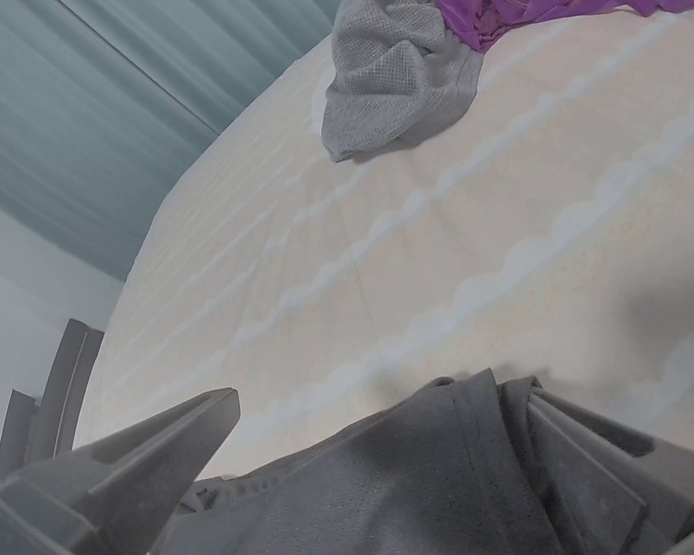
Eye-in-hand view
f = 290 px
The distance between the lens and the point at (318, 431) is 15.1 cm.
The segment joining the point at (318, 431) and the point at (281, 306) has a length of 10.0 cm.
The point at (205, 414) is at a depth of 7.6 cm.
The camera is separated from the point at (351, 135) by 22.3 cm.
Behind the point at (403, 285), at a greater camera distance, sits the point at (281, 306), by 6.4 cm.
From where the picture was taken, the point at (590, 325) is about 9.1 cm away.
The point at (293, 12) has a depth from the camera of 93.3 cm.
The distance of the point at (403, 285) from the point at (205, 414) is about 11.4 cm.
